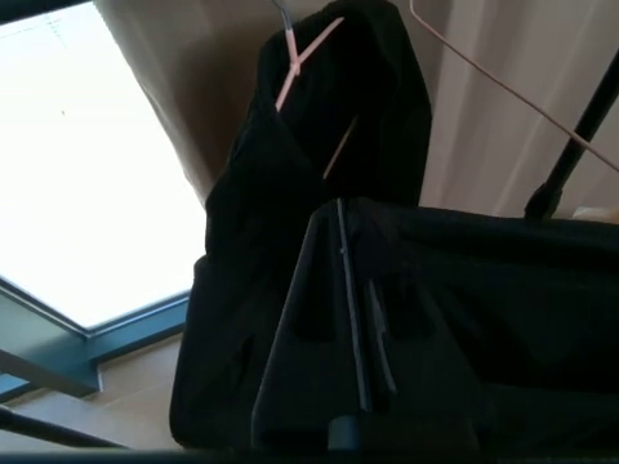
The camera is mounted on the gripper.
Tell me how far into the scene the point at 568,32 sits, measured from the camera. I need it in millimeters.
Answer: Around 614 millimeters
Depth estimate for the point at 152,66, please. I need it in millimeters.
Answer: Around 425 millimeters
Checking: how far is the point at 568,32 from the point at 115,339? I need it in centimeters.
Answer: Around 136.4 centimeters
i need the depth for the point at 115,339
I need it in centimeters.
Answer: Around 130.8 centimeters
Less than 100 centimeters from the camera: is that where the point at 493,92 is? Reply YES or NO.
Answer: YES
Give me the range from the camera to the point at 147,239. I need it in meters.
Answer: Around 1.048 meters
